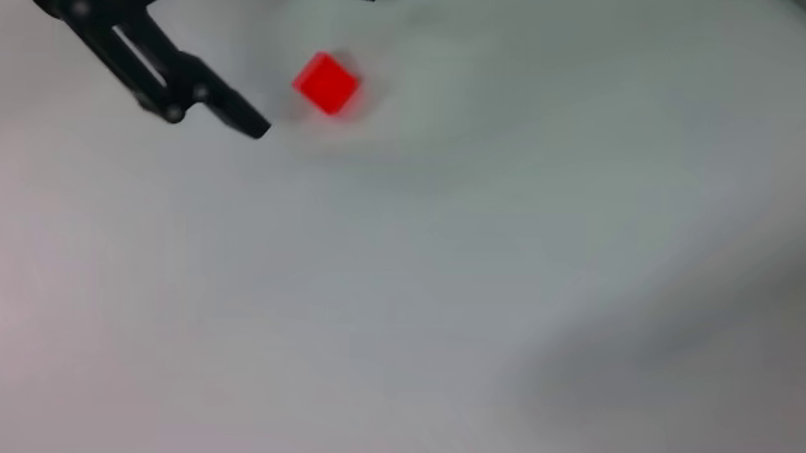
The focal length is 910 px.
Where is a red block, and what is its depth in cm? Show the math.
Location: (327, 83)
Opposite edges: (307, 67), (348, 101)
Span in pixels = √((348 − 307)² + (101 − 67)²) = 53 px
Real span ≈ 1.9 cm
Depth = focal length × real span ÷ span in pixels = 910 × 1.9 ÷ 53 = 32.6 cm
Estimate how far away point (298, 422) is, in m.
0.27
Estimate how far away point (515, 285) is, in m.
0.27
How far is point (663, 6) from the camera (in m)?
0.29
